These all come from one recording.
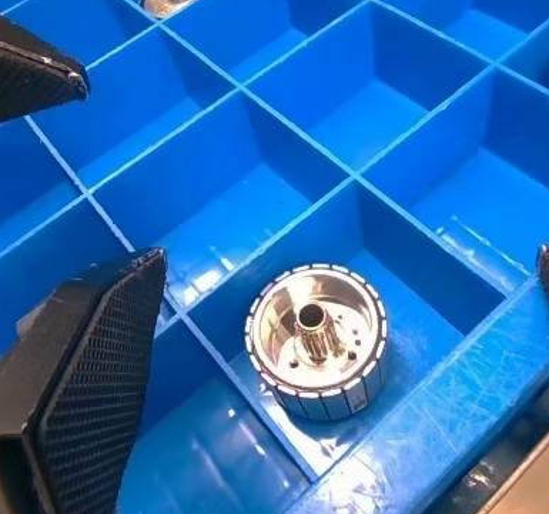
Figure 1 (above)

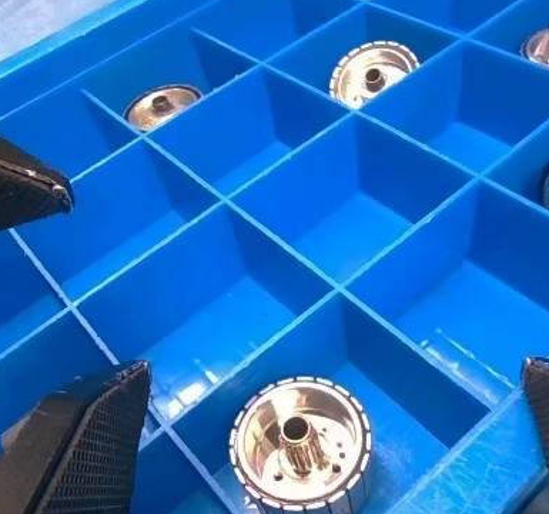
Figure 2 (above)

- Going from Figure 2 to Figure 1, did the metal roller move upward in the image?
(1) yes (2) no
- 1
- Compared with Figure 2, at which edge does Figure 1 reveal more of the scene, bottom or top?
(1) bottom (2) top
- 1
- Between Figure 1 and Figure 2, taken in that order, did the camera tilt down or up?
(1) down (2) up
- 2
